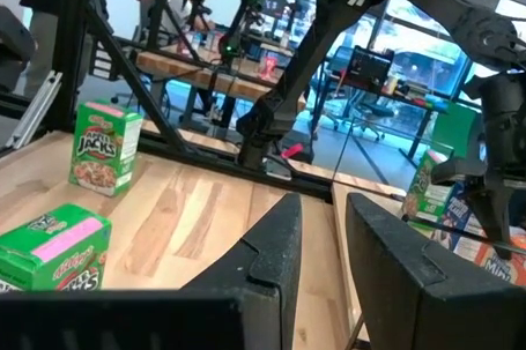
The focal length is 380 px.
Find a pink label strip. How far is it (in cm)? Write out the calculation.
Position in the image: (88, 226)
Edge pixels: (38, 257), (97, 220)
Size in pixels = sqrt((97 - 38)^2 + (257 - 220)^2) = 70 px
Actual size: about 4.9 cm
Depth = focal length * actual size / size in pixels = 380 * 4.9 / 70 = 26.6 cm
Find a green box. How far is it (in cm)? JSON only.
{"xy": [47, 257], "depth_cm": 23.4}
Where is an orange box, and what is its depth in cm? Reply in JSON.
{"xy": [525, 272], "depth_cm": 36.8}
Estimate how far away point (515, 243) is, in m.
0.390
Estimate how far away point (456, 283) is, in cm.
6.0
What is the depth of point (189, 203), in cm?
58.8
